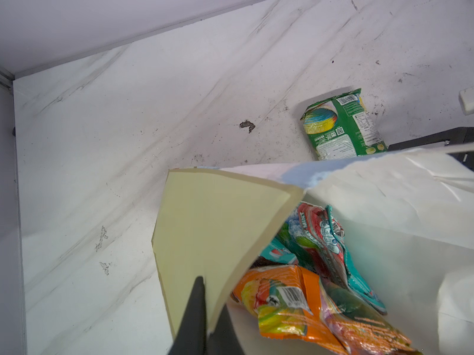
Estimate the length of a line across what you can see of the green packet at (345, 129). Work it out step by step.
Physical size ≈ 11.3 cm
Opposite edges: (312, 144), (370, 118)
Apparent size = √((370 - 312)² + (144 - 118)²) = 64 px
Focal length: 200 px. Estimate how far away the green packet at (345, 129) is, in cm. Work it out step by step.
Depth = focal length · physical size / apparent size = 200 · 11.3 / 64 = 35.3 cm
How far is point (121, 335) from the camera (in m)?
0.375
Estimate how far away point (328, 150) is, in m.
0.372
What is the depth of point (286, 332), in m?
0.122
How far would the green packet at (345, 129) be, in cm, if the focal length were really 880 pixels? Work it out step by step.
Depth = focal length · physical size / apparent size = 880 · 11.3 / 64 = 155.4 cm
